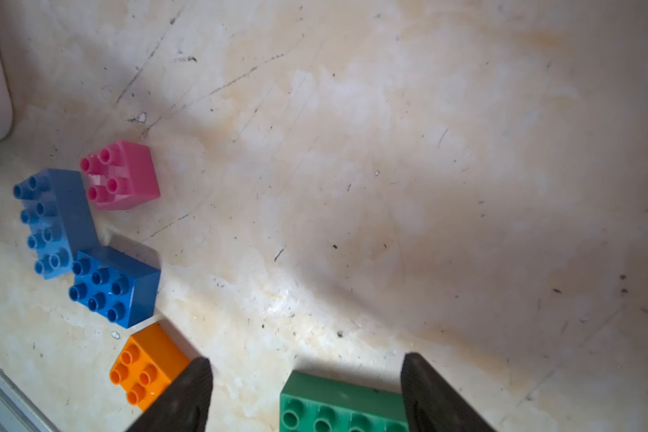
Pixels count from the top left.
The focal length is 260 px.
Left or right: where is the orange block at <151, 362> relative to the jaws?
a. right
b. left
b
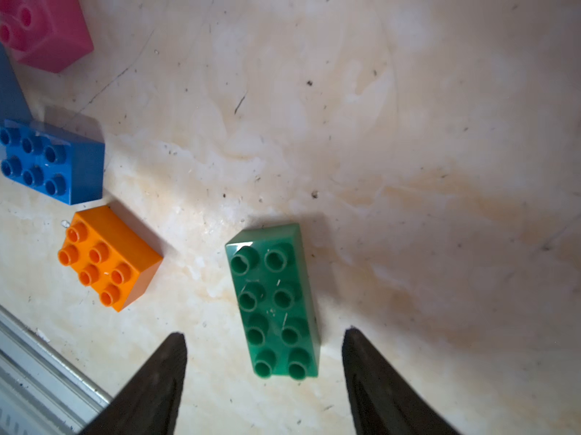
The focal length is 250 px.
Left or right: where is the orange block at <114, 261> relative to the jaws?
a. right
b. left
b
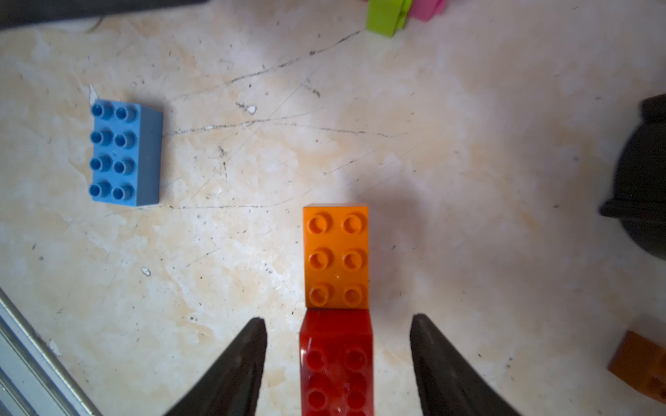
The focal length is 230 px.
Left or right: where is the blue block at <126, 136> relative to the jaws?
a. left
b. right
a
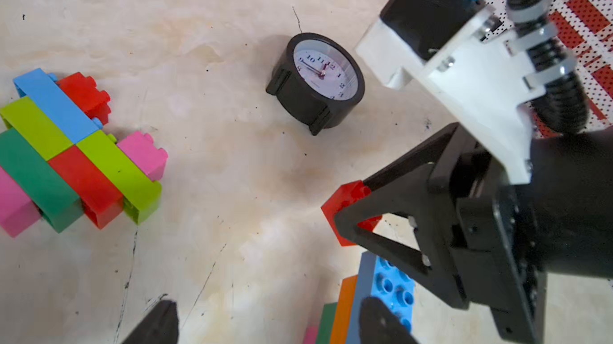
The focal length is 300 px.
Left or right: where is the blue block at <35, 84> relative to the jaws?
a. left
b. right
a
